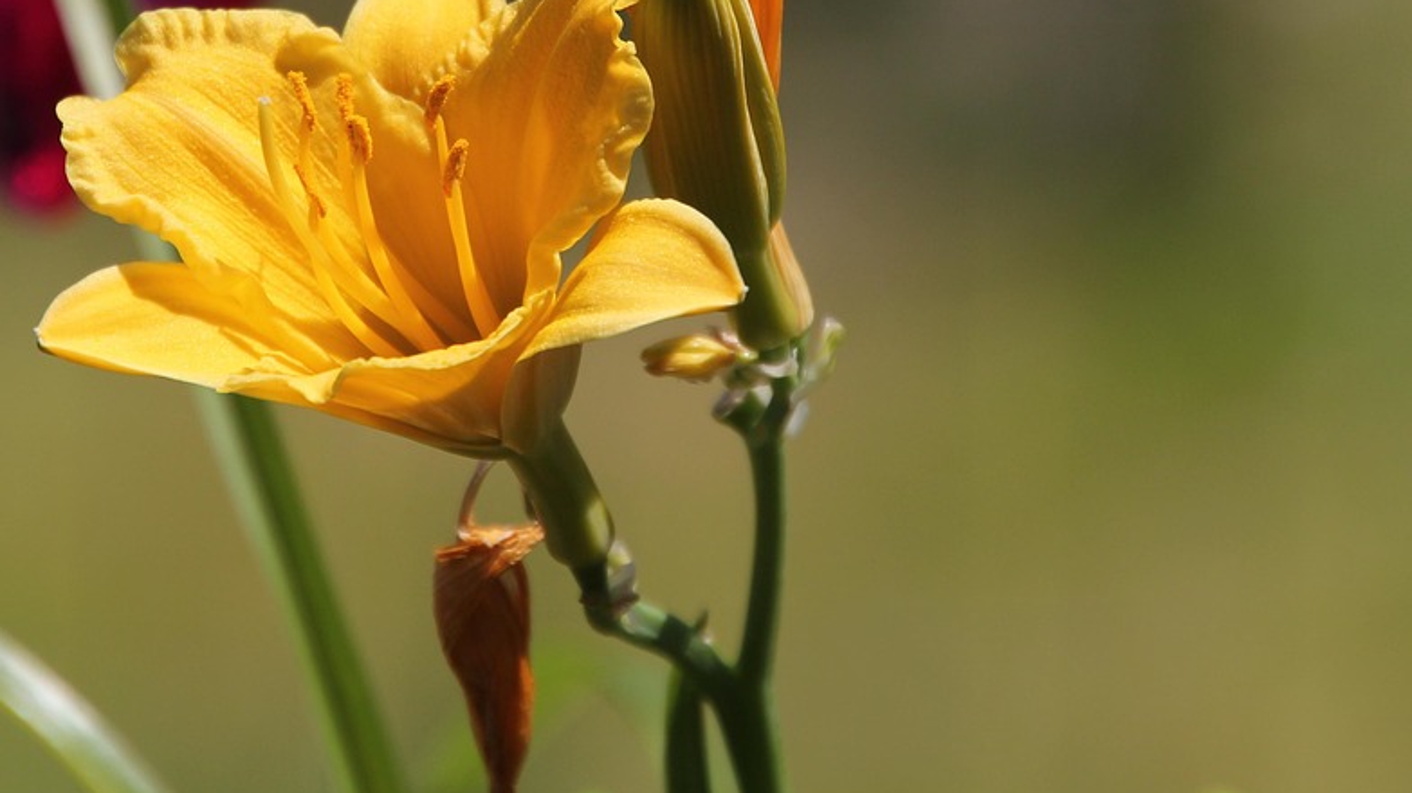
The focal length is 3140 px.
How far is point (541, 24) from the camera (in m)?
0.333
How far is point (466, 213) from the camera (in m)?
0.354
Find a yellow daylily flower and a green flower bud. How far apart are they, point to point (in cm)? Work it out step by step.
Yellow daylily flower: at (383, 199), depth ≈ 35.6 cm
Green flower bud: at (718, 121), depth ≈ 33.1 cm
Difference across the image ≈ 3.8 cm
Depth difference = 35.6 − 33.1 = 2.5 cm
Straight-line distance = √(difference across the image² + depth difference²) = √(3.8² + 2.5²) = 4.5 cm
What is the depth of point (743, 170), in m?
0.334
